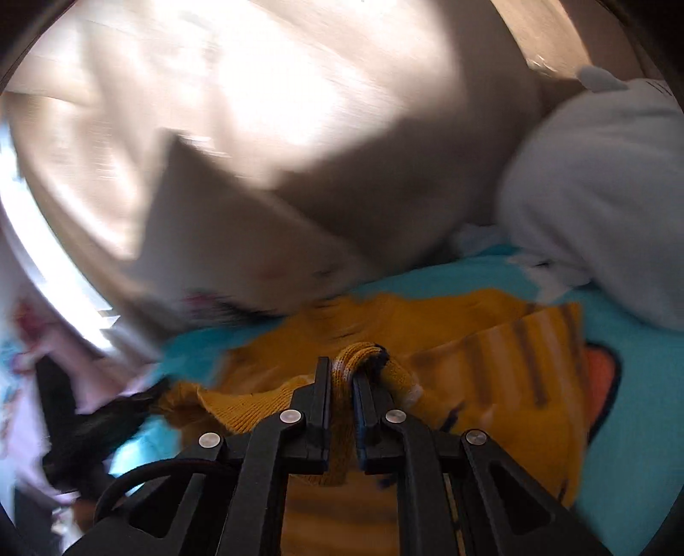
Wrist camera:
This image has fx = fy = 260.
Along the camera's viewing axis, the spot at pixel column 436, row 347 is 19.5 cm out.
The direct distance between the spot at pixel column 436, row 347 and the spot at pixel column 158, row 228 works out to 30.2 cm.
Of the spot at pixel column 438, row 312 and the spot at pixel column 478, row 415, nearest the camera position is the spot at pixel column 478, row 415.
From the look of it, the spot at pixel column 409, row 97 is 20.2 cm from the camera.
Between the spot at pixel column 345, row 196 and the spot at pixel column 158, row 228, the one that comes first in depth is the spot at pixel column 158, row 228.
The distance from the camera to the spot at pixel column 439, row 339 comes out to 20.4 cm.
